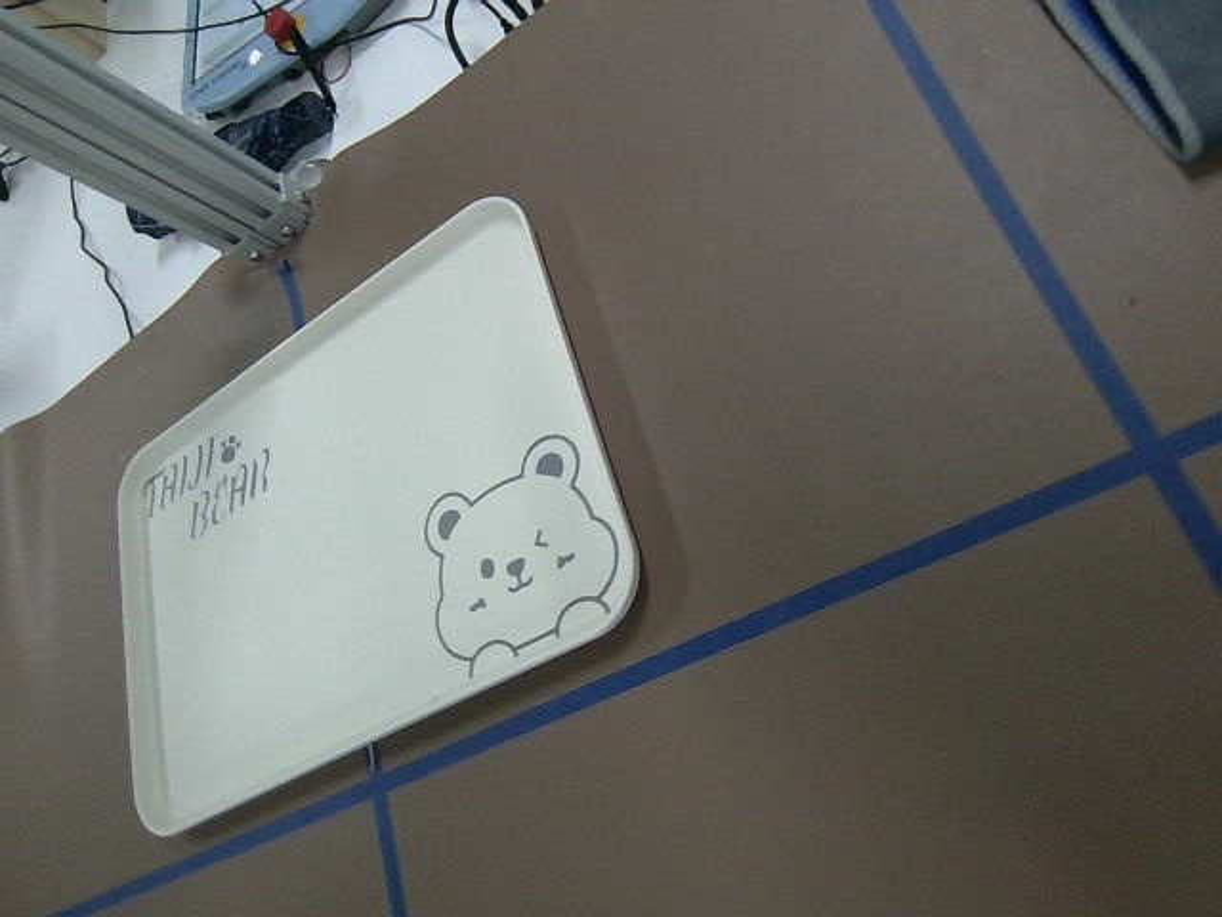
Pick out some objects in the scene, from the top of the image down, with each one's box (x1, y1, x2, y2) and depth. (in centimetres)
light blue electronic device: [183, 0, 390, 117], 88.4 cm
white rectangular tray: [118, 199, 638, 835], 49.6 cm

